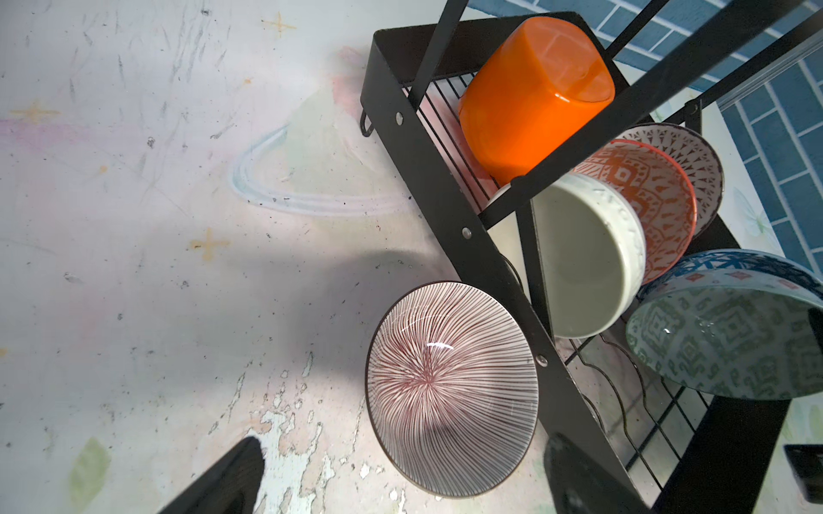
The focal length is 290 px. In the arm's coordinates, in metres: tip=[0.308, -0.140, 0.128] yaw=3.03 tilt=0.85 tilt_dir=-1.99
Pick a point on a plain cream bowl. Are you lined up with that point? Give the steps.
Plain cream bowl: pixel (590, 229)
Spot straight below the gripper: (339, 416)
Error right in the image ≈ 0.116 m
Error up in the image ≈ 0.096 m
Image right, in the arm's axes = (cos(yaw), sin(yaw)) = (cos(3.03), sin(3.03)) = (-0.994, 0.111)
Image up, in the arm's axes = (-sin(yaw), cos(yaw)) = (-0.111, -0.994)
Move = error right × image right + error up × image up = 0.116 × (-0.994, 0.111) + 0.096 × (-0.111, -0.994) = (-0.126, -0.083) m
New position = tip + move = (0.308, -0.140) + (-0.126, -0.083) = (0.182, -0.223) m
Distance to move = √((-0.126)² + (-0.083)²) = 0.151 m
Lined up (within 0.02 m)? 0.151 ≥ 0.02, so no
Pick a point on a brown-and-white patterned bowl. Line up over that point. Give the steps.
Brown-and-white patterned bowl: pixel (450, 363)
Spot straight below the gripper: (339, 416)
Error right in the image ≈ 0.078 m
Error up in the image ≈ 0.033 m
Image right, in the arm's axes = (cos(yaw), sin(yaw)) = (cos(3.03), sin(3.03)) = (-0.994, 0.111)
Image up, in the arm's axes = (-sin(yaw), cos(yaw)) = (-0.111, -0.994)
Move = error right × image right + error up × image up = 0.078 × (-0.994, 0.111) + 0.033 × (-0.111, -0.994) = (-0.081, -0.024) m
New position = tip + move = (0.308, -0.140) + (-0.081, -0.024) = (0.227, -0.164) m
Distance to move = √((-0.081)² + (-0.024)²) = 0.084 m
Lined up already (within 0.02 m)? 0.084 ≥ 0.02, so no
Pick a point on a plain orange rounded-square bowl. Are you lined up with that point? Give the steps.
Plain orange rounded-square bowl: pixel (541, 86)
Spot straight below the gripper: (339, 416)
Error right in the image ≈ 0.106 m
Error up in the image ≈ 0.197 m
Image right, in the arm's axes = (cos(yaw), sin(yaw)) = (cos(3.03), sin(3.03)) = (-0.994, 0.111)
Image up, in the arm's axes = (-sin(yaw), cos(yaw)) = (-0.111, -0.994)
Move = error right × image right + error up × image up = 0.106 × (-0.994, 0.111) + 0.197 × (-0.111, -0.994) = (-0.127, -0.184) m
New position = tip + move = (0.308, -0.140) + (-0.127, -0.184) = (0.181, -0.324) m
Distance to move = √((-0.127)² + (-0.184)²) = 0.224 m
Lined up (within 0.02 m)? 0.224 ≥ 0.02, so no
